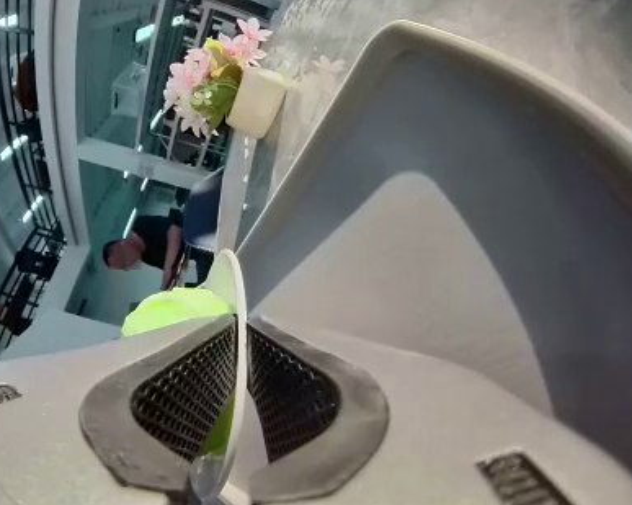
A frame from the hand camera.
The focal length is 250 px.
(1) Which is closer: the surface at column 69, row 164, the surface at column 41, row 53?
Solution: The nearer one is the surface at column 41, row 53.
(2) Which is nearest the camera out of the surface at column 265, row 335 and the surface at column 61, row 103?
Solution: The surface at column 265, row 335.
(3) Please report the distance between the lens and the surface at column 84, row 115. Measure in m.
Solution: It's about 1.75 m away.
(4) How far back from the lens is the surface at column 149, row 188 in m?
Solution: About 3.46 m from the camera.
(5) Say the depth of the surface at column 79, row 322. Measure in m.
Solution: The depth is 1.90 m.
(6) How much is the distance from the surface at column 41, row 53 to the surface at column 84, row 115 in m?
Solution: Roughly 0.95 m in a straight line.
